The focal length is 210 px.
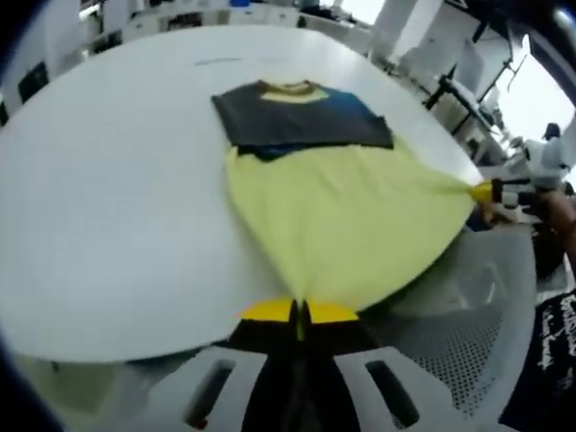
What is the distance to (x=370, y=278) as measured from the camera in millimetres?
166

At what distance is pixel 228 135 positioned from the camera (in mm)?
270

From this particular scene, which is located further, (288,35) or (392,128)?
(288,35)

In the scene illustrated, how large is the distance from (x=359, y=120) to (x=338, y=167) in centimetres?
18.1

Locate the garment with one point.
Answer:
(339, 206)

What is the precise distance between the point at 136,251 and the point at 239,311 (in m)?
0.123

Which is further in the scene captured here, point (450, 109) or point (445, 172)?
point (450, 109)

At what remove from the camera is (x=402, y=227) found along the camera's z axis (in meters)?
0.208

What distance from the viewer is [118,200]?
0.624 feet

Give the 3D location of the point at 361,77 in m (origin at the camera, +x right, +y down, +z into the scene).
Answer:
(0.236, -0.453, 0.539)

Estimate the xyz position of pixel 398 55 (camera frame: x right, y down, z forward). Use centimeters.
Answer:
(207.9, -306.1, 265.7)

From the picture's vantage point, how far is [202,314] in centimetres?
16.2

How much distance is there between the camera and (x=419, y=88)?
3.167m

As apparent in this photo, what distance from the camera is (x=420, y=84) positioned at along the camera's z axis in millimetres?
3057

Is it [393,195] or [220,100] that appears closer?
[393,195]

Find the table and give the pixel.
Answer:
(103, 206)

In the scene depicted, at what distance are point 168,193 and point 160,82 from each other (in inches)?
12.60

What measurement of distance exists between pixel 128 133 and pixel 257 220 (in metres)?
0.268

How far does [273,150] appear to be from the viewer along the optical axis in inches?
10.59
